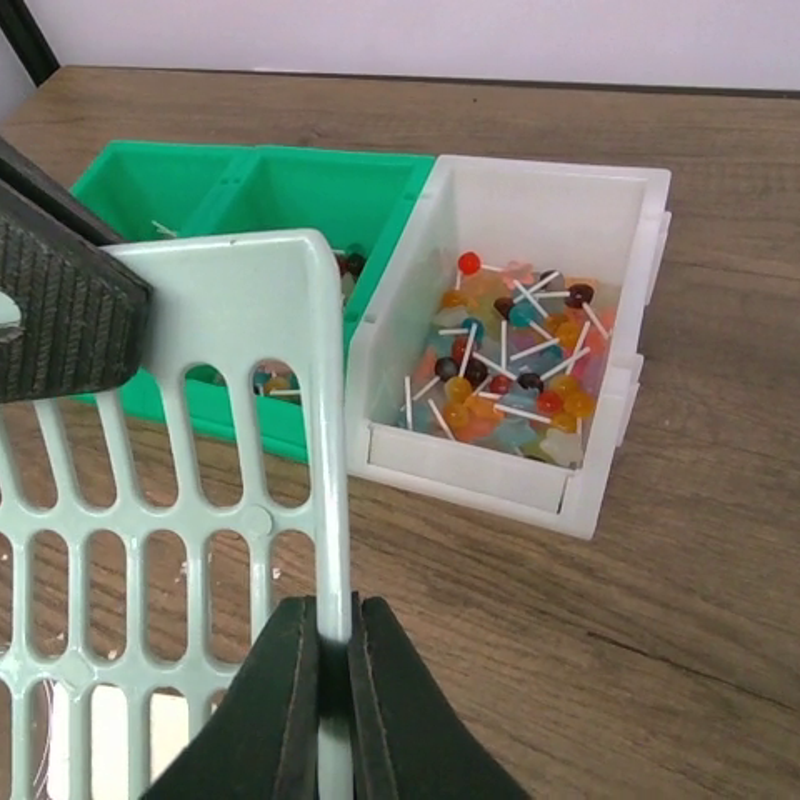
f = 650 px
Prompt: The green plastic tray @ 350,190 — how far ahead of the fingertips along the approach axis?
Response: ~0.343 m

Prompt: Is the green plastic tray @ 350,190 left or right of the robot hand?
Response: right

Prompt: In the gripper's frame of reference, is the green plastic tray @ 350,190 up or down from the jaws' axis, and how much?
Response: up 0.019 m

